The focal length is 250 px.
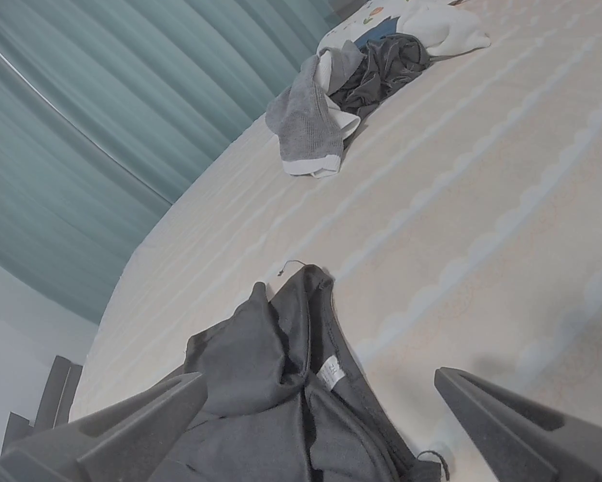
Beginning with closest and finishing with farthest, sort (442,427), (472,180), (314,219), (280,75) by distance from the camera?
(442,427) < (472,180) < (314,219) < (280,75)

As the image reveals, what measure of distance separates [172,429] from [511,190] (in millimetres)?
246

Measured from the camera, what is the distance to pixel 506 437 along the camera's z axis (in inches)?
1.61

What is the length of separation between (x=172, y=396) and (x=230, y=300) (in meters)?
0.263

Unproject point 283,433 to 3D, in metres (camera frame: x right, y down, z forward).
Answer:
(-0.014, 0.136, 0.150)

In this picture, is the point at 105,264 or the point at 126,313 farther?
the point at 105,264

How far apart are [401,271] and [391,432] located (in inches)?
4.48

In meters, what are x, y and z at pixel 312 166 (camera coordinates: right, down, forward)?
(0.017, -0.110, 0.366)

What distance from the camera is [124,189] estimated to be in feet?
4.771

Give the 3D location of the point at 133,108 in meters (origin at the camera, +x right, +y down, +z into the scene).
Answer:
(-0.989, -0.778, 1.214)

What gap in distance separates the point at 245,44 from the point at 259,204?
129.6cm

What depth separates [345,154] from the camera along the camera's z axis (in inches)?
14.02

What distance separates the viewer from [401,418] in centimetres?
12.0

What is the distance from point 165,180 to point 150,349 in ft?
4.495

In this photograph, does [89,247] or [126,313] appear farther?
[89,247]

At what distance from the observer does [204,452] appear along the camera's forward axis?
7.05 inches

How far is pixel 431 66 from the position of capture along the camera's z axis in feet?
1.183

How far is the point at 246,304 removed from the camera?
27.4 cm

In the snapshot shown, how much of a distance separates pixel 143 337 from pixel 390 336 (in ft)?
1.759

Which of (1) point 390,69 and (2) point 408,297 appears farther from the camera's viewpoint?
(1) point 390,69

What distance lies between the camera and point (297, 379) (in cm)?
16.7

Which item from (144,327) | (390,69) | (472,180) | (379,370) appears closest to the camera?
(379,370)

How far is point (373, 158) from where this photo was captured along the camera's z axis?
11.97 inches
